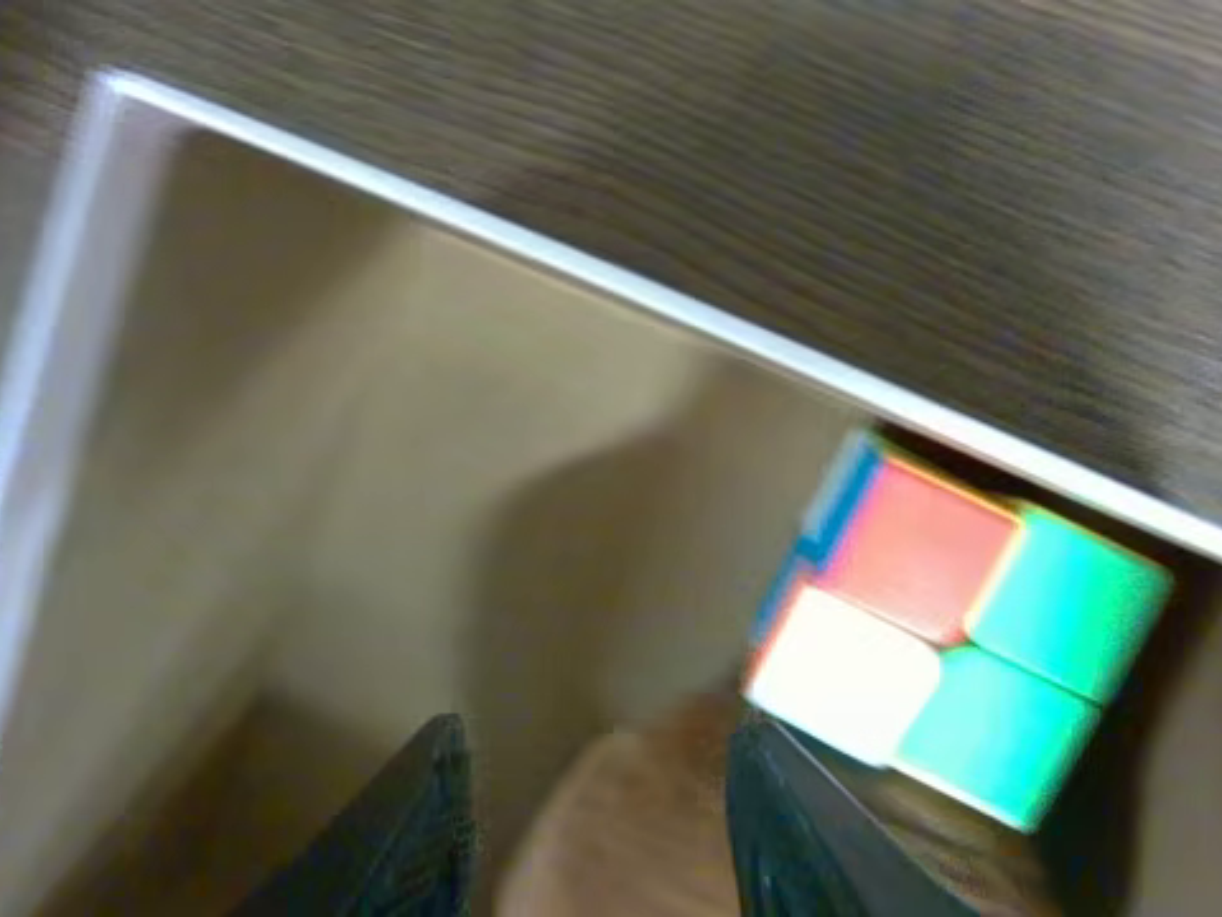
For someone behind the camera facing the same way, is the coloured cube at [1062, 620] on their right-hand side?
yes
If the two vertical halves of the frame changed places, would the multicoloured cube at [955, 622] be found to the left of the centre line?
yes
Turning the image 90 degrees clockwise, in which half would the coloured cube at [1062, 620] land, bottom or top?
bottom
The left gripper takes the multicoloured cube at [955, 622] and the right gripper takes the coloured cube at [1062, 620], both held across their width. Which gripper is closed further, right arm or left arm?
right arm
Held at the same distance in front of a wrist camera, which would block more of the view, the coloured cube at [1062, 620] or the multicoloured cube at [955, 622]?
the multicoloured cube
